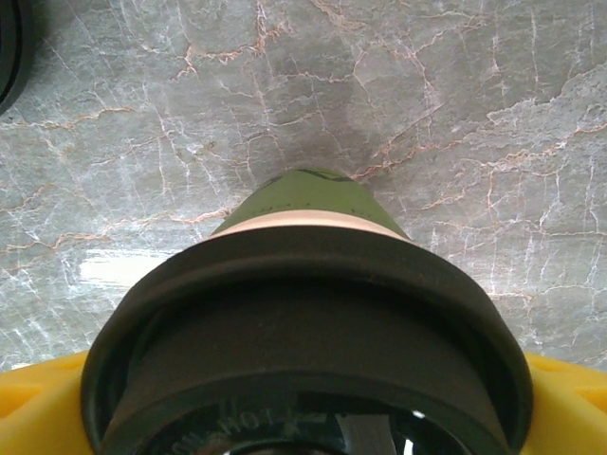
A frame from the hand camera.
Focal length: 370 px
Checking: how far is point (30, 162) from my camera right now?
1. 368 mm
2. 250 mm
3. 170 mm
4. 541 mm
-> 3
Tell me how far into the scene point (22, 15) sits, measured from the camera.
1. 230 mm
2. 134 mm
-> 2
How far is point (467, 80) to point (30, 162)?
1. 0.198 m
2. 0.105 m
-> 1
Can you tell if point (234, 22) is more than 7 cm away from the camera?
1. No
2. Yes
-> 2
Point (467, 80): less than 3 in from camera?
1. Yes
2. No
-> 2
